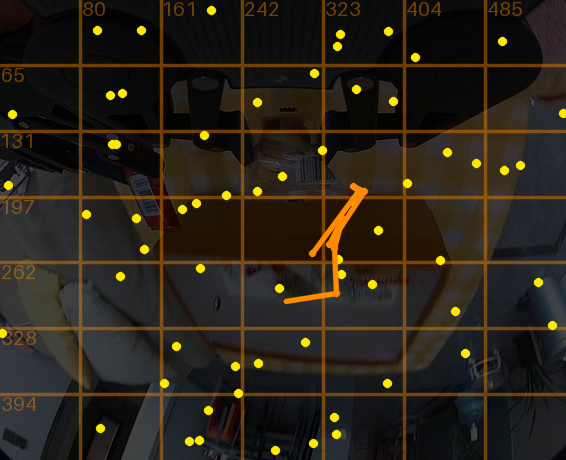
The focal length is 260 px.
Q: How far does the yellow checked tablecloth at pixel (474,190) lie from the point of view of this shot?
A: About 252 millimetres.
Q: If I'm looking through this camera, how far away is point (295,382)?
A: About 1809 millimetres.
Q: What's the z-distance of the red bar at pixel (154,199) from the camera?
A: About 181 millimetres.
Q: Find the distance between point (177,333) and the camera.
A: About 730 millimetres.
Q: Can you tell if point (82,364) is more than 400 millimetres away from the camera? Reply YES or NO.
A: YES.
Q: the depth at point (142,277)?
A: About 591 millimetres.
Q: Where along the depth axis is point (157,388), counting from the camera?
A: About 1829 millimetres.
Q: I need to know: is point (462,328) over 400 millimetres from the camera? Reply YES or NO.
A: YES.
